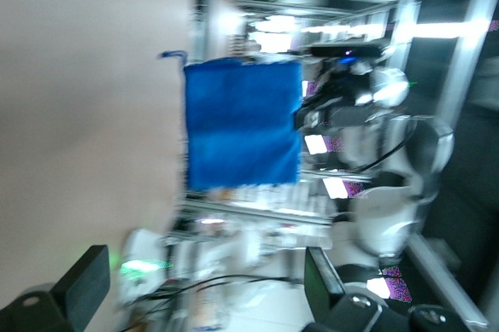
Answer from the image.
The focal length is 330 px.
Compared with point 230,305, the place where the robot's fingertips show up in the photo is higher.
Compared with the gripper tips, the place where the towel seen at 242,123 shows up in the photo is higher.
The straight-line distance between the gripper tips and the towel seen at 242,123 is 268 mm.
